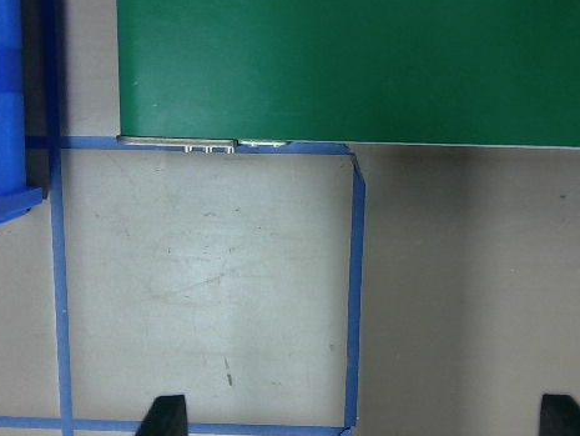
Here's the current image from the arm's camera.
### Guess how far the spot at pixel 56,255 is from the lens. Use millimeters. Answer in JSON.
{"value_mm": 483}

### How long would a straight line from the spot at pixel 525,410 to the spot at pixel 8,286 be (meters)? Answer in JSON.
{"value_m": 0.44}

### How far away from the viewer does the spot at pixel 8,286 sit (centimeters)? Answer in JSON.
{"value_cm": 49}

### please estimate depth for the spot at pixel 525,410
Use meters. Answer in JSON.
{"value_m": 0.48}

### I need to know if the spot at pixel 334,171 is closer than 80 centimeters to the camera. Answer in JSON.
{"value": true}

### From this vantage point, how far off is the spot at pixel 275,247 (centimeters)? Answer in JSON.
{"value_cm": 47}

